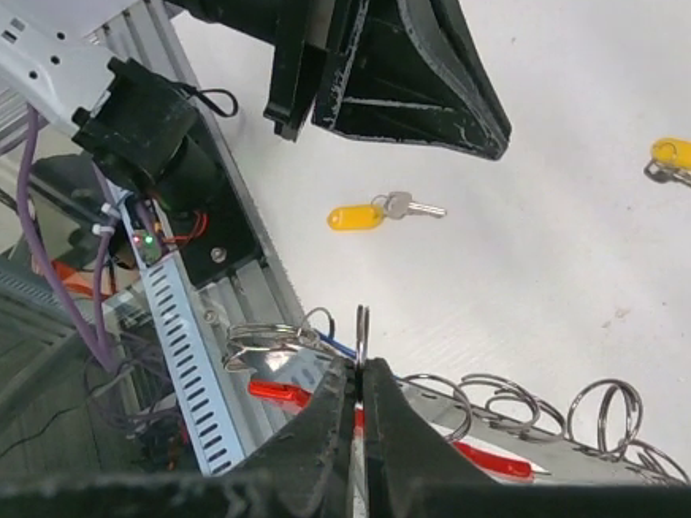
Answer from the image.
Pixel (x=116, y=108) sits 0.467 metres from the camera.
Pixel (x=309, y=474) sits 0.077 metres from the camera.
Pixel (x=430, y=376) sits 0.441 metres from the camera.
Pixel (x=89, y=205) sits 0.886 metres from the camera.
